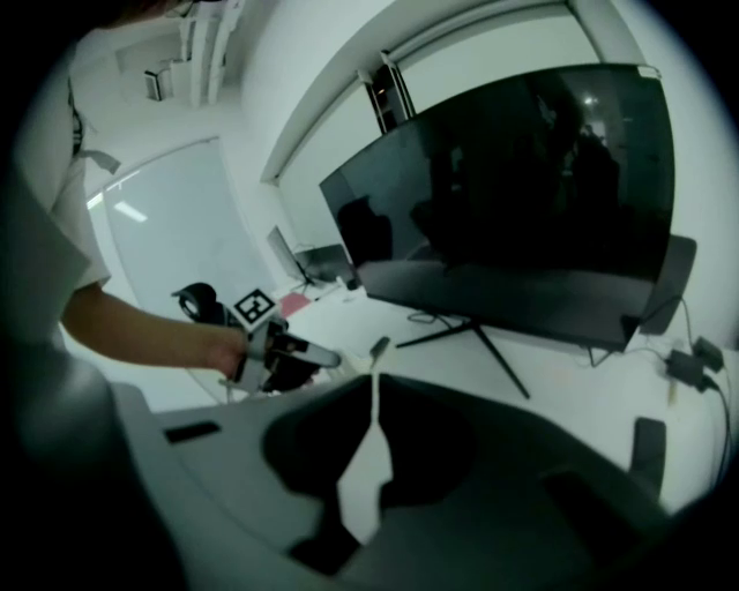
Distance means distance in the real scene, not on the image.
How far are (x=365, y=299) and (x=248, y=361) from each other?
60.1cm

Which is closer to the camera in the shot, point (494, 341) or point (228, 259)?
point (494, 341)

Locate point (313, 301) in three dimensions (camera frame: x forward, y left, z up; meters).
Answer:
(0.962, 0.341, -0.059)

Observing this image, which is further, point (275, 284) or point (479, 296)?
point (275, 284)

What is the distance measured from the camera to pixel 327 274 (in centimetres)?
112.5

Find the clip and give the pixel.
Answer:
(378, 345)

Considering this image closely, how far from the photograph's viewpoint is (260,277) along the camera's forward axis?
59.10 inches

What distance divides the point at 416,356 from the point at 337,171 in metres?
0.474

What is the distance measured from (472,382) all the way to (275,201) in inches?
77.07

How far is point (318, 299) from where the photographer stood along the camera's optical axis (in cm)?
96.1

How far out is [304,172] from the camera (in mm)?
1060

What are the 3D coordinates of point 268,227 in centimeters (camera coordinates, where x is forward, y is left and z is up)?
(147.1, 100.5, 60.9)

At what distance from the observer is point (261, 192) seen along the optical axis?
4.492ft

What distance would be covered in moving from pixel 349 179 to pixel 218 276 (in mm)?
1613

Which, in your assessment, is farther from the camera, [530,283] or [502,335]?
[502,335]

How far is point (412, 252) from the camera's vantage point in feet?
1.091

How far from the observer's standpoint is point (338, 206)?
1.312 feet

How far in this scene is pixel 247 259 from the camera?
1404 millimetres
